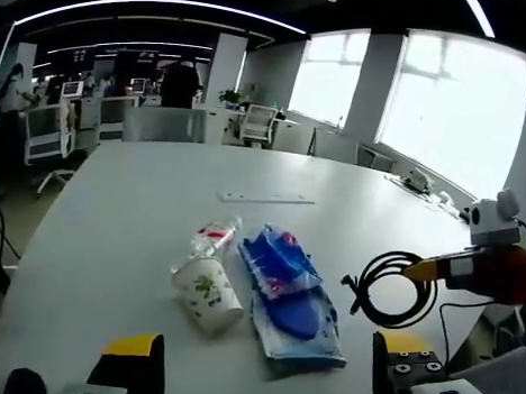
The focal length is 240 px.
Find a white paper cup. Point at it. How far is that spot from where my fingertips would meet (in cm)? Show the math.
Where the fingertips would meet: pixel (264, 324), depth ≈ 12.4 cm
White paper cup: pixel (202, 285), depth ≈ 26.6 cm
Ahead = object depth − fingertip depth = 26.6 − 12.4 = 14.2 cm
Right of the fingertips ≈ -7.5 cm
Down from the fingertips ≈ 1.1 cm
Distance = √(ahead² + right² + down²) = √(14.2² + (-7.5)² + 1.1²) = 16.1 cm
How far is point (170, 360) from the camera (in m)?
0.22
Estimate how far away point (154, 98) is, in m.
2.61
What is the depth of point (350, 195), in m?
0.88
